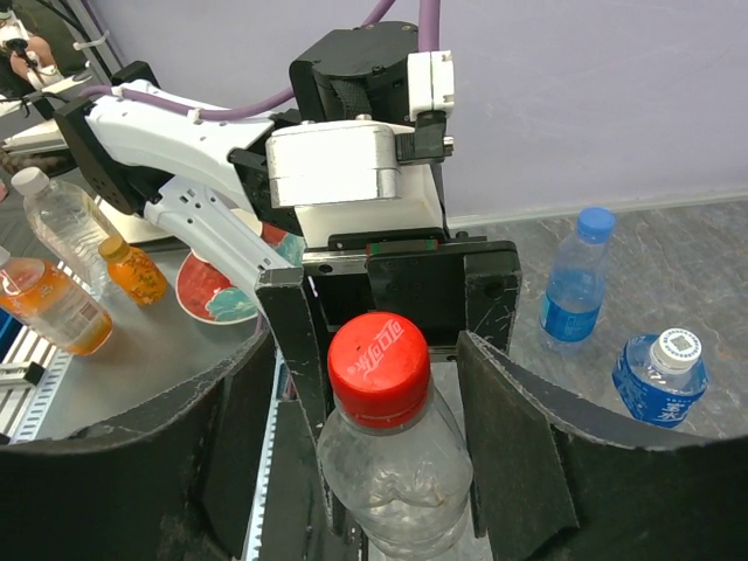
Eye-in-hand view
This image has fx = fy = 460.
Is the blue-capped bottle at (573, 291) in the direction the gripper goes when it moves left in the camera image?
no

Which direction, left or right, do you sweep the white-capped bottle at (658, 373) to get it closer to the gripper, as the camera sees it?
left

